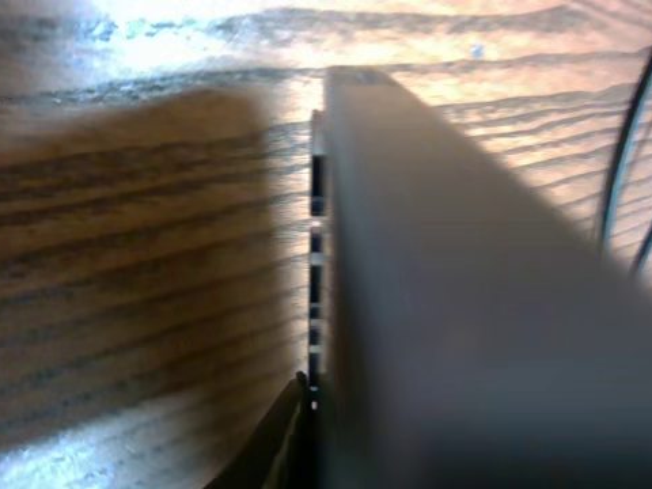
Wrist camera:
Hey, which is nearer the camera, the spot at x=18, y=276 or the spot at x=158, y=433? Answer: spot at x=18, y=276
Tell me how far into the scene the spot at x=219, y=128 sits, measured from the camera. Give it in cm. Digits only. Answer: 8.2
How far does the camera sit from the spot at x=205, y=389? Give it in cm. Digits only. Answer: 9.8
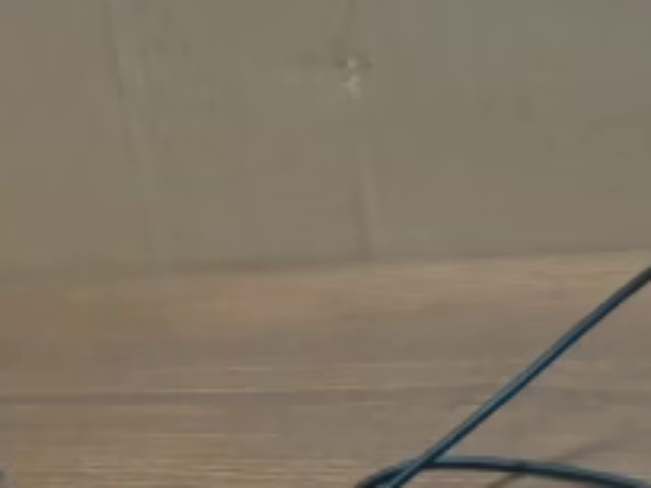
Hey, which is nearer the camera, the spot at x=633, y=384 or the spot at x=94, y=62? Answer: spot at x=633, y=384
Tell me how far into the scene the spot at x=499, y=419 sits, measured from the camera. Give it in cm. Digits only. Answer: 46.3
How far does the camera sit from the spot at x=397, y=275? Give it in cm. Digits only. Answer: 62.7
